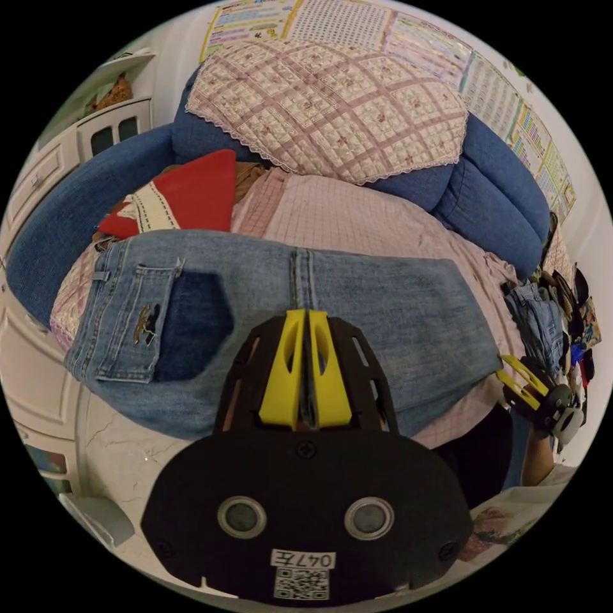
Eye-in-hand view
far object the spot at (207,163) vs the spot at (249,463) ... The spot at (207,163)
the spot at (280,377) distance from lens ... 7.6 centimeters
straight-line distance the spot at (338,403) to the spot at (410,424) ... 17.3 centimeters
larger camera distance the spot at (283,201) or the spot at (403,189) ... The spot at (403,189)
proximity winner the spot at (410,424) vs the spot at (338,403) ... The spot at (338,403)
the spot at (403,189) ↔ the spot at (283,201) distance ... 39.5 centimeters
